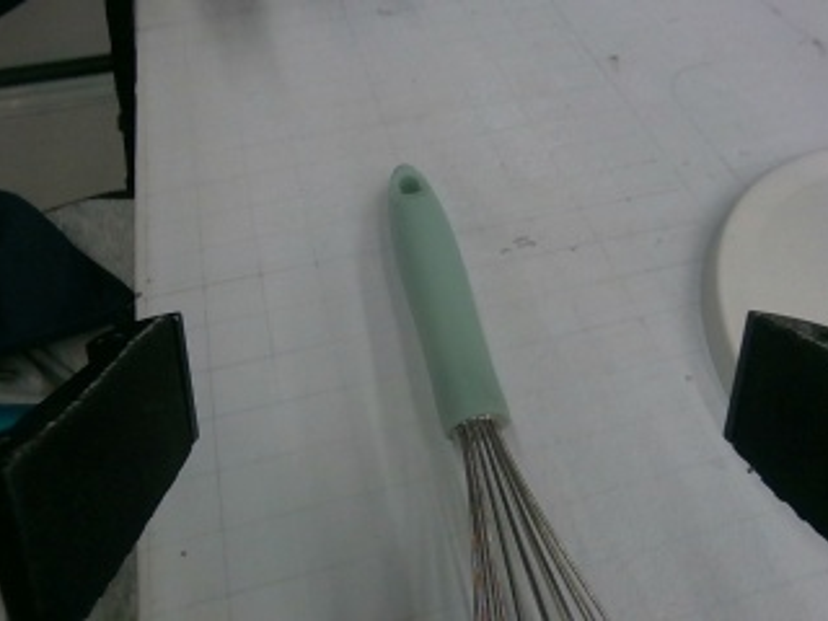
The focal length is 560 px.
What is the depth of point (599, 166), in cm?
26.5
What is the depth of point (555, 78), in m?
0.301
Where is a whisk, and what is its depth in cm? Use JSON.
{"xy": [526, 575], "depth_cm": 17.0}
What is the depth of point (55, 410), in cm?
6.4
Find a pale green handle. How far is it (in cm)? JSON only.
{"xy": [428, 252], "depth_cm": 21.0}
